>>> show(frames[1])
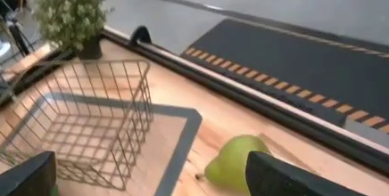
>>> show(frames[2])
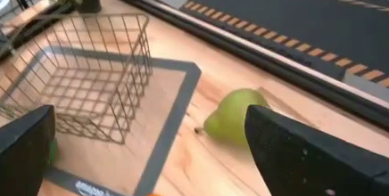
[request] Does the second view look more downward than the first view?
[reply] yes
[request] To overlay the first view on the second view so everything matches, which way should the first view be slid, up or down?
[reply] up
